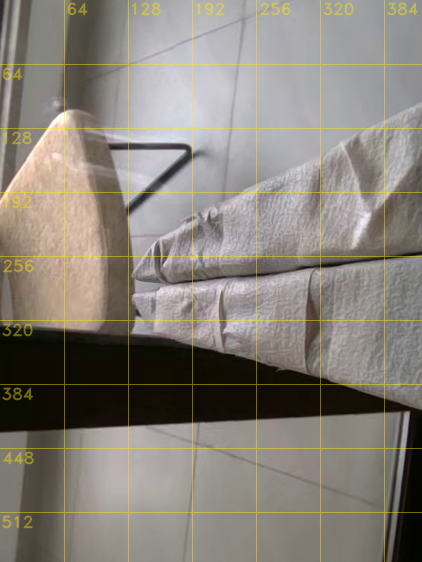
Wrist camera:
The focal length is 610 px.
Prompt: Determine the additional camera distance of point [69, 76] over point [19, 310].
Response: approximately 1.9 ft

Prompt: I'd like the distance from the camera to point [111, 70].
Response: approximately 7.0 ft

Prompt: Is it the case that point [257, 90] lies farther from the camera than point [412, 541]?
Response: yes

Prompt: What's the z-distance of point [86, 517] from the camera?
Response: approximately 6.5 ft

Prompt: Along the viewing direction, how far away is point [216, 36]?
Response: approximately 5.9 ft

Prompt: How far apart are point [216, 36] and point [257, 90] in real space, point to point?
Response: approximately 0.8 ft

